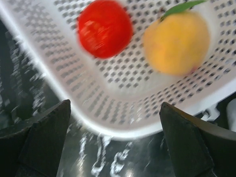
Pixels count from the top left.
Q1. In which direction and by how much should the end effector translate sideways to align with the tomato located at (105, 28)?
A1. left 1.1 centimeters

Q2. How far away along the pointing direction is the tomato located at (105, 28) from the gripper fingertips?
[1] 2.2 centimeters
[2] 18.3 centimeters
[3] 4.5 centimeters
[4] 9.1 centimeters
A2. 4

